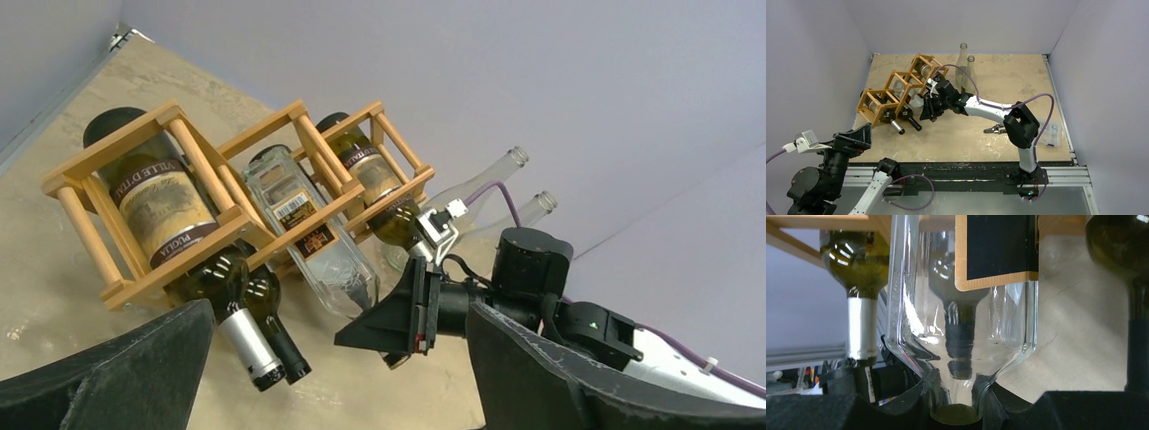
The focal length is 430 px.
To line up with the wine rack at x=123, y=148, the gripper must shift left.
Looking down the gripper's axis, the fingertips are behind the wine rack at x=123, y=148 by 21.6 cm.
